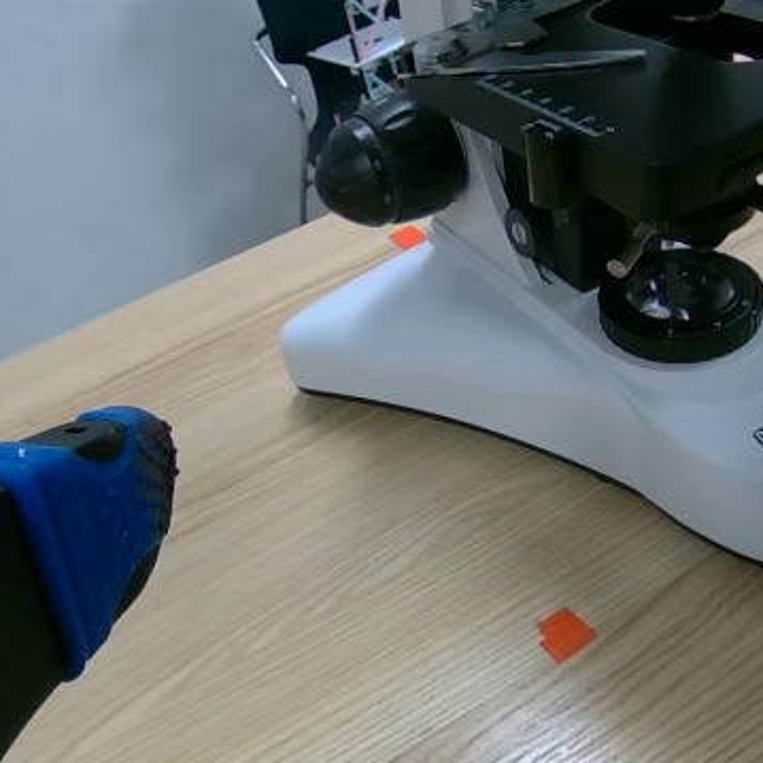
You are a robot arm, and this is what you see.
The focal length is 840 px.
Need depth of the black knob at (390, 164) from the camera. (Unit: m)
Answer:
Approximately 0.347 m.
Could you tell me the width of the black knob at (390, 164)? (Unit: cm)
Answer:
Approximately 6.3 cm.
